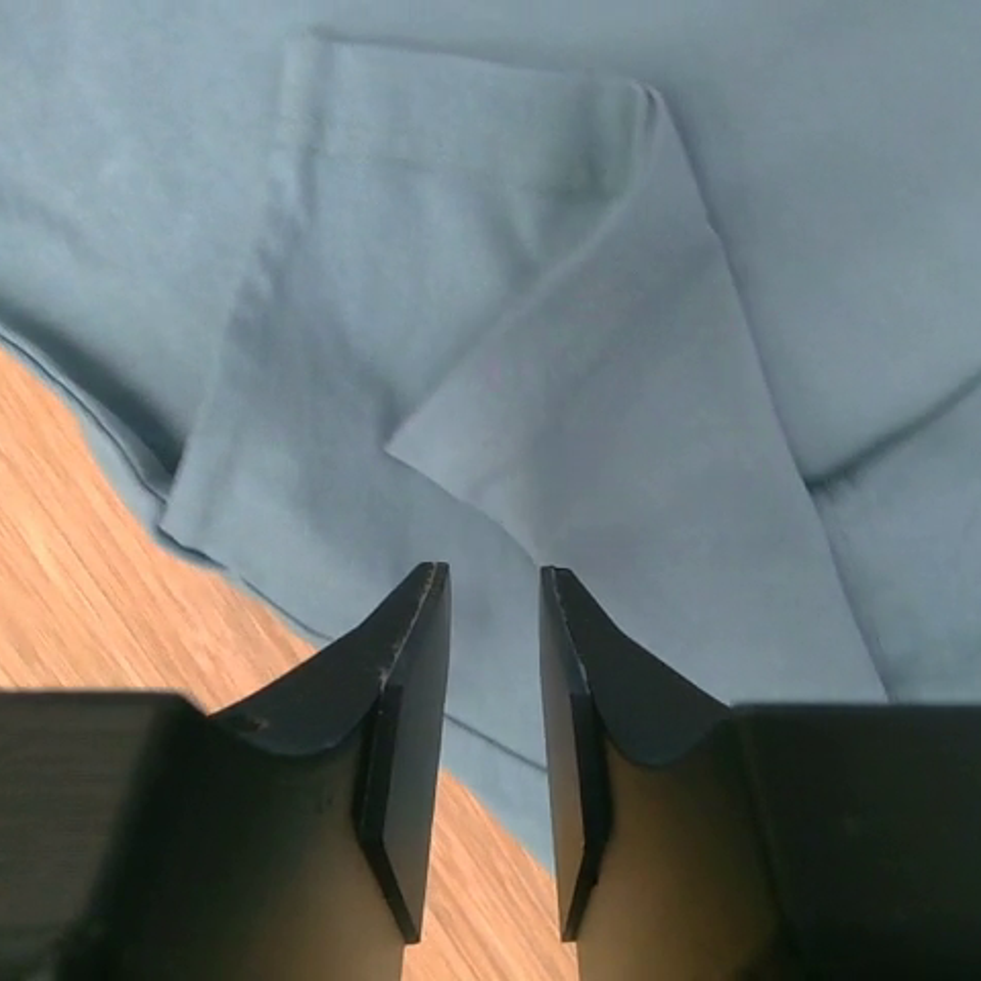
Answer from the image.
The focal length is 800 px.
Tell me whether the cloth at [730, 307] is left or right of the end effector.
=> right
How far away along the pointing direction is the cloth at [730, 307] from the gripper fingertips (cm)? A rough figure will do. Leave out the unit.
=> 7
